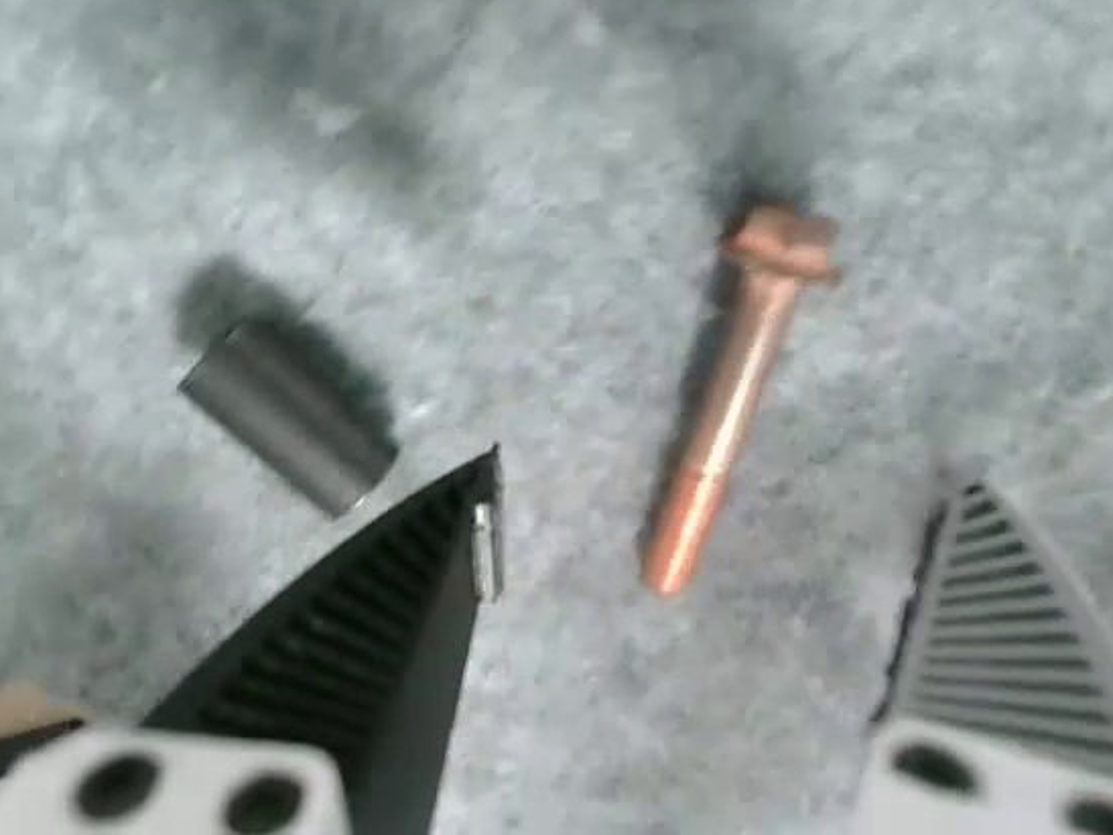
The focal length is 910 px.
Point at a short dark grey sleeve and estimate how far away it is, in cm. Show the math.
Location: (285, 415)
Edge pixels: (214, 345), (377, 482)
Span in the image = sqrt((377 - 214)^2 + (482 - 345)^2) = 213 px
True span ≈ 3.3 cm
Distance from the camera = focal length * true span / span in the image = 910 * 3.3 / 213 = 14.1 cm
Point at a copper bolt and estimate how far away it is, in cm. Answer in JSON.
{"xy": [738, 393], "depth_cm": 15.3}
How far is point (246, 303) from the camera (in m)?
0.152
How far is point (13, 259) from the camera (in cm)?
14.7
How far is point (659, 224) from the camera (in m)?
0.153
